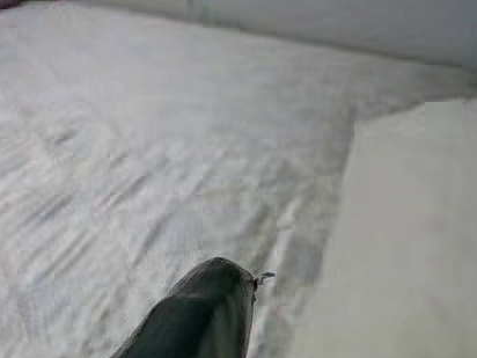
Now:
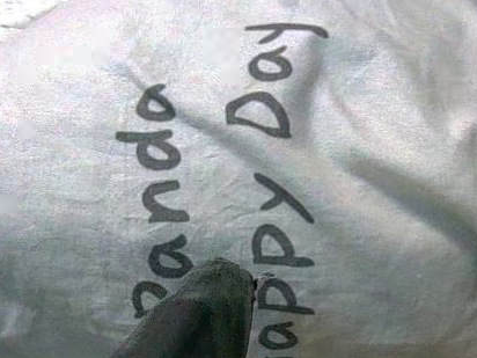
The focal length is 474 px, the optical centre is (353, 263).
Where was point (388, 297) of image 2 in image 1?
out of view
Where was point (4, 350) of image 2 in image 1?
out of view
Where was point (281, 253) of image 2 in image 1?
out of view
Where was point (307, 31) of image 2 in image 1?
out of view
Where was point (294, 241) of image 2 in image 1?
out of view
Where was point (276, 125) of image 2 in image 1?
out of view
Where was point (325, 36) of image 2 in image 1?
out of view
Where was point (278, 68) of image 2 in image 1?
out of view
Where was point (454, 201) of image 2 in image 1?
out of view
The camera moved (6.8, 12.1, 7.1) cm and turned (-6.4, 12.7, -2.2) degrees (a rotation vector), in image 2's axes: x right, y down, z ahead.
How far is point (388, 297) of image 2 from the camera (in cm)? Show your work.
Same point in image 1: out of view, so can't triangulate
Depth by eye ~ 17.7 cm
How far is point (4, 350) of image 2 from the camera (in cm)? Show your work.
Same point in image 1: out of view, so can't triangulate
Depth by eye ~ 18.4 cm
